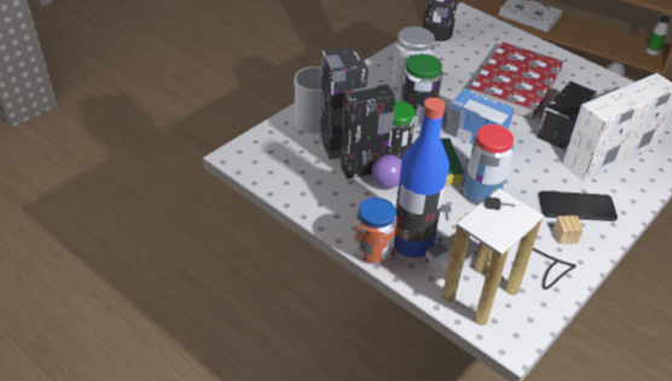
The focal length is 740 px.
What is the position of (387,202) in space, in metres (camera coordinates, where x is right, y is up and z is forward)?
(0.085, -0.020, 1.220)

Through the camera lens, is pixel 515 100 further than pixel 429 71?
Yes

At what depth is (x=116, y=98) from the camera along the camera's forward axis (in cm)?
261.6

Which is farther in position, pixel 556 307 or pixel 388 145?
pixel 388 145

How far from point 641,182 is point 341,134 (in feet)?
1.975

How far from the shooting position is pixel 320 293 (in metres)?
2.017

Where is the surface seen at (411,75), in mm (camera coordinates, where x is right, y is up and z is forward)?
(150, 228, 1462)

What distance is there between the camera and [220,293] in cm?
200.6

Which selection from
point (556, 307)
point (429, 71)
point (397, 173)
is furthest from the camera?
point (429, 71)

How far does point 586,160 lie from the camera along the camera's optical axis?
1.400m

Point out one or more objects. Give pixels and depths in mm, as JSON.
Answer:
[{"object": "box", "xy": [563, 114], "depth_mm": 1460}, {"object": "jar", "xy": [488, 162], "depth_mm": 1291}, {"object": "bottle", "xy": [422, 185], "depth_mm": 1152}]

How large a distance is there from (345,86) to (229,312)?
33.83 inches

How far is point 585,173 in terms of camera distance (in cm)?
141.5

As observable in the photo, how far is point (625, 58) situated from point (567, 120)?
123.3 centimetres

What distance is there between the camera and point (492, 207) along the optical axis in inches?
43.56

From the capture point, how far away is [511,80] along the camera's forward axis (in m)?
1.626

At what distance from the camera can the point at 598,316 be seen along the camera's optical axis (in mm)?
1986

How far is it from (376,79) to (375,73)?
0.92 inches
